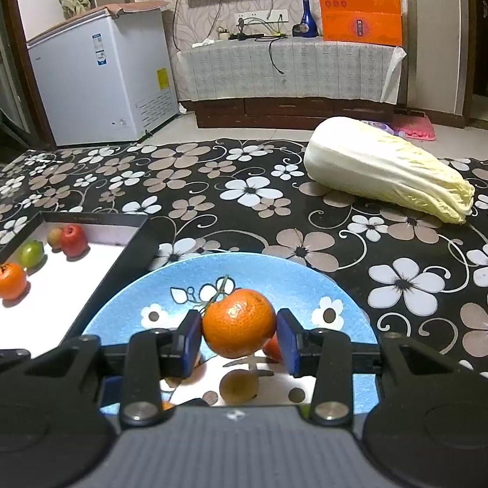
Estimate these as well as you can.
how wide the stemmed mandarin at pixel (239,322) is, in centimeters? 3.3 cm
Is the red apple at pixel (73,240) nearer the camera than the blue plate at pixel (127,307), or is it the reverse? The blue plate
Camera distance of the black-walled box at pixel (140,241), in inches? 11.8 in
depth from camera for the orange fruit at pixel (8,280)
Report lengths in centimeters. 28.2 cm
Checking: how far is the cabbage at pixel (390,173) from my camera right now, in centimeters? 31.4 cm
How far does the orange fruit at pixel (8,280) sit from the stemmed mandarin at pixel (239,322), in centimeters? 28.5 cm
